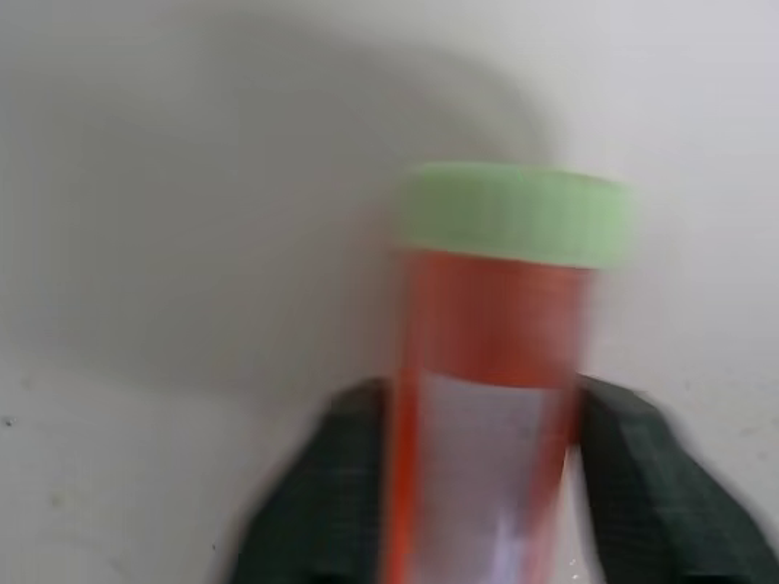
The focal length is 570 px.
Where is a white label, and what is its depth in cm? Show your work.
Location: (480, 430)
Endpoints: (414, 532), (527, 540)
Apparent size = sqrt((527 - 414)^2 + (540 - 532)^2) = 113 px
Actual size: about 1.9 cm
Distance from the camera = focal length * actual size / apparent size = 570 * 1.9 / 113 = 9.6 cm
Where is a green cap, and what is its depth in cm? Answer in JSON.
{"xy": [509, 212], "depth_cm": 8.5}
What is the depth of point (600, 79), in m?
0.098
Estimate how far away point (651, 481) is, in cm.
7.0
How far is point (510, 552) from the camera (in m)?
0.097
